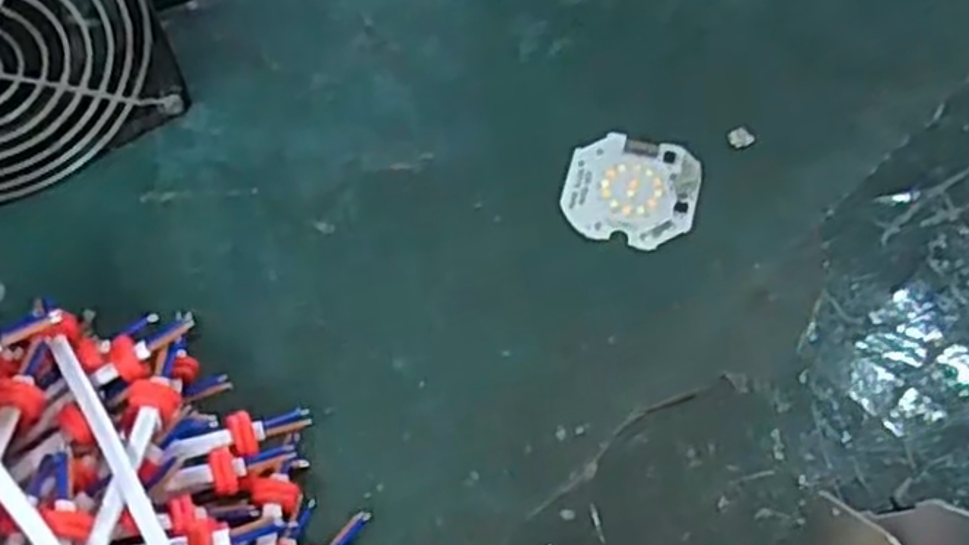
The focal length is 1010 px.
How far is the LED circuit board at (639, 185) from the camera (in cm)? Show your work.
Edge pixels: (564, 179), (697, 207)
Actual span ≈ 4.9 cm
Apparent span = sqrt((697 - 564)^2 + (207 - 179)^2) = 136 px
Depth = focal length * actual span / apparent span = 1010 * 4.9 / 136 = 36.4 cm
